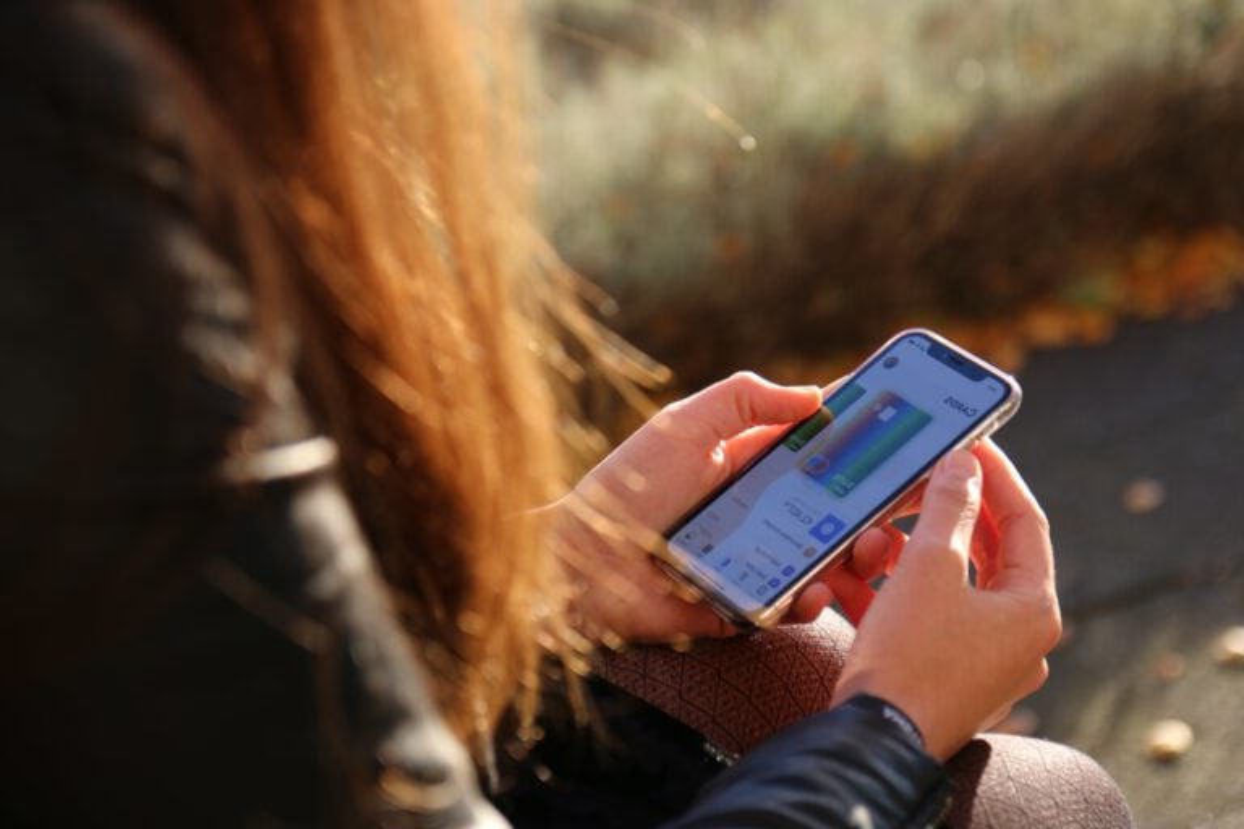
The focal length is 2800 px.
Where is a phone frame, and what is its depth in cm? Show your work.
Location: (867, 522)
Opposite edges: (698, 593), (996, 366)
Apparent size = sqrt((996 - 698)**2 + (593 - 366)**2) = 375 px
Actual size ~ 13.1 cm
Distance from the camera = focal length * actual size / apparent size = 2800 * 13.1 / 375 = 97.8 cm
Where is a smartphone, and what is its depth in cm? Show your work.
Location: (836, 475)
Opposite edges: (697, 588), (979, 358)
Apparent size = sqrt((979 - 697)**2 + (588 - 358)**2) = 364 px
Actual size ~ 12.9 cm
Distance from the camera = focal length * actual size / apparent size = 2800 * 12.9 / 364 = 99.2 cm
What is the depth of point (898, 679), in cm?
85.3
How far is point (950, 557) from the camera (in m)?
0.886
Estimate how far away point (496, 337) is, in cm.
77.1
